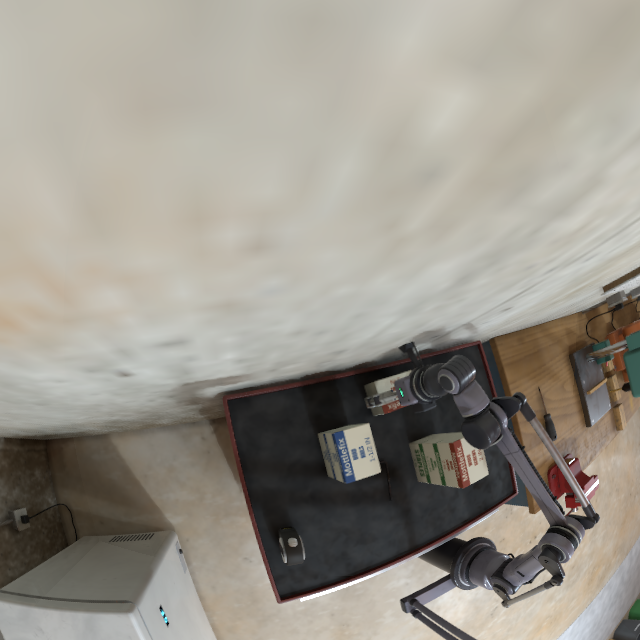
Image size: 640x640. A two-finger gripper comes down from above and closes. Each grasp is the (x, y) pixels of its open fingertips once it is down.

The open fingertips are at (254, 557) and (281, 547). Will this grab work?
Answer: No

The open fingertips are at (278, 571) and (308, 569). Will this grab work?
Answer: No

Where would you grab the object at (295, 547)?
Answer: [[275, 548], [306, 544]]

